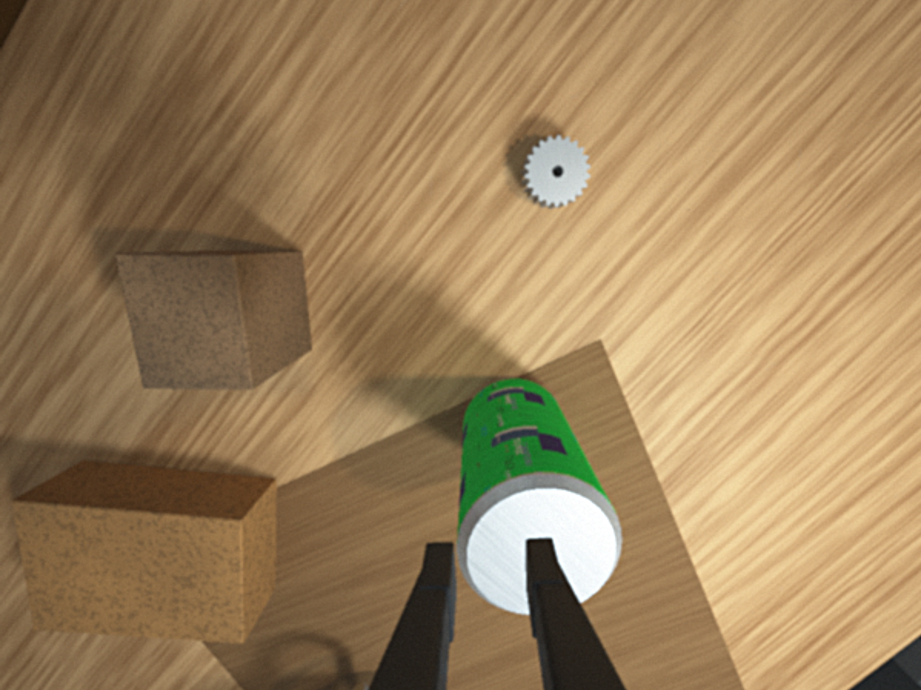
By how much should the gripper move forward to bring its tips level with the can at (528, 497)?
About 41 millimeters.
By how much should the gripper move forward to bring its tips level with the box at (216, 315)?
About 88 millimeters.
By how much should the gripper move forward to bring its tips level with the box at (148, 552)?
About 114 millimeters.
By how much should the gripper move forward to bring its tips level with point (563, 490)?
About 41 millimeters.
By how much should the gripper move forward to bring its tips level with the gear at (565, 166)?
About 145 millimeters.
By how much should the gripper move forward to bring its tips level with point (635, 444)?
About 164 millimeters.
